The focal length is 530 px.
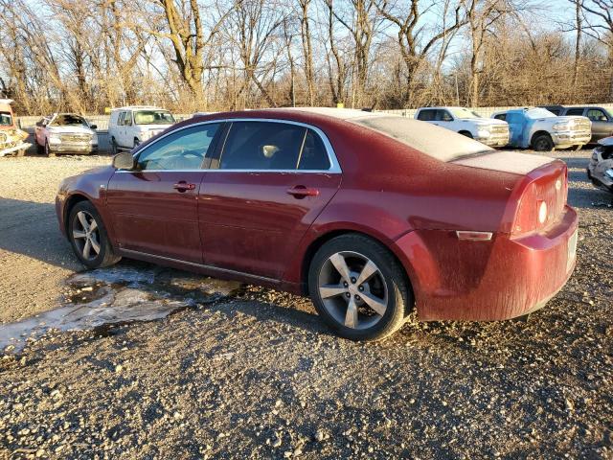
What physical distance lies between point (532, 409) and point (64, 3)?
28.0 m

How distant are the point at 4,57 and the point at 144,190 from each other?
38802 mm

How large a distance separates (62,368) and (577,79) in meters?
33.0

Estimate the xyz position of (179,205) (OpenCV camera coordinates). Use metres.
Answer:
(-1.07, -0.21, 4.43)

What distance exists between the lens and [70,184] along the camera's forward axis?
18.6ft

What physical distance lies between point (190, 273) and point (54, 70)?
121ft

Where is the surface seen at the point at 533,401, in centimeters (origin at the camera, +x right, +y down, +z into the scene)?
(121, 91, 279)

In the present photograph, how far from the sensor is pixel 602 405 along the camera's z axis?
272 cm

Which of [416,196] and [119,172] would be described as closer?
[416,196]

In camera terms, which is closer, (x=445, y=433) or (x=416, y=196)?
(x=445, y=433)

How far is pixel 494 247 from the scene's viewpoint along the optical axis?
303cm

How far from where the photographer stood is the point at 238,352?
3492 millimetres

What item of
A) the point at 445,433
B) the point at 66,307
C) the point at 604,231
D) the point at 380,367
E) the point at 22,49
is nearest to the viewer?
the point at 445,433

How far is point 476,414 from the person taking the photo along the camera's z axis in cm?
270

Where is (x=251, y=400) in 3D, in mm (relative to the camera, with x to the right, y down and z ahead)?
(-305, 940, 2918)

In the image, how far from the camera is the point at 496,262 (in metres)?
3.06

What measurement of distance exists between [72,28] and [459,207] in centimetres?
2894

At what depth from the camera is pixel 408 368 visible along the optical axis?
3.21m

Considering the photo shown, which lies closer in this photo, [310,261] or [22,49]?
[310,261]

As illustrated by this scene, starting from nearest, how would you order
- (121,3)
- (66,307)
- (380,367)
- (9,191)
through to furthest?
(380,367), (66,307), (9,191), (121,3)

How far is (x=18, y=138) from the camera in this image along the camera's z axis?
20.8m

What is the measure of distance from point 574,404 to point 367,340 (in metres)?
1.27

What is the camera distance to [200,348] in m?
3.55
